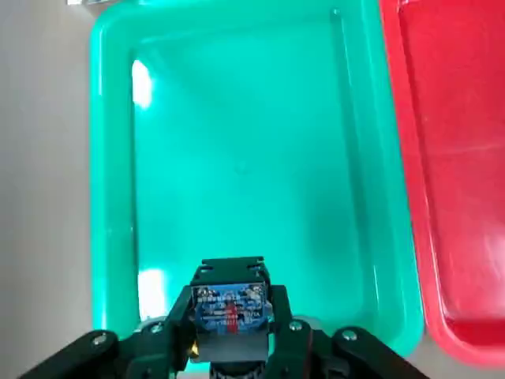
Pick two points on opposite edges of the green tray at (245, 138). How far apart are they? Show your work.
Physical size ≈ 26.8 cm
Edges: (91, 177), (402, 177)
Size in pixels = 402 − 91 = 311 px
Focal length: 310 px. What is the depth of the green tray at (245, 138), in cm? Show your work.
Distance from the camera = focal length × physical size ÷ size in pixels = 310 × 26.8 ÷ 311 = 26.7 cm
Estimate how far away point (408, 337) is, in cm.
22.5
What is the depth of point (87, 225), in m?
0.299
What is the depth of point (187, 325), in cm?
11.8
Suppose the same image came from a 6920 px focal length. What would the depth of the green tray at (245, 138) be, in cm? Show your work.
Distance from the camera = focal length × physical size ÷ size in pixels = 6920 × 26.8 ÷ 311 = 596.3 cm
